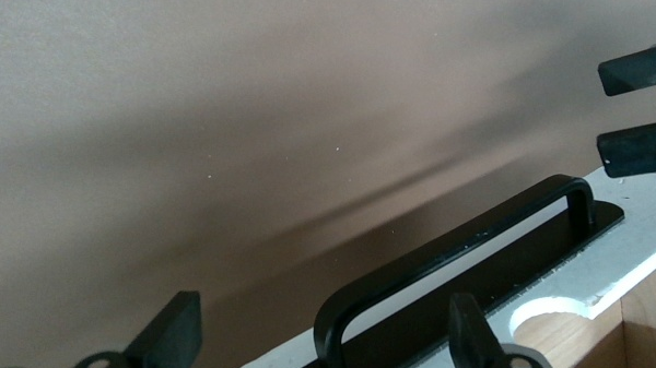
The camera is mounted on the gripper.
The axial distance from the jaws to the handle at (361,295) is 1.0 centimetres.
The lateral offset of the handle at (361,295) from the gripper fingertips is 1.4 centimetres right.
